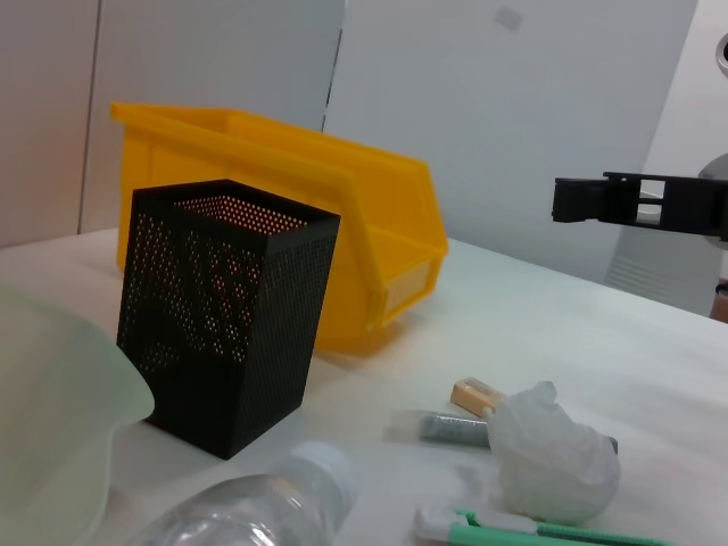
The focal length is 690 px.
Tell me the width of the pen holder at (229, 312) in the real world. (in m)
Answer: 0.10 metres
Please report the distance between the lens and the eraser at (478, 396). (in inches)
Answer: 16 inches
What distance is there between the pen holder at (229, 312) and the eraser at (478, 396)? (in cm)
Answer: 18 centimetres
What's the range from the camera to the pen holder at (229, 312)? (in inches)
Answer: 12 inches
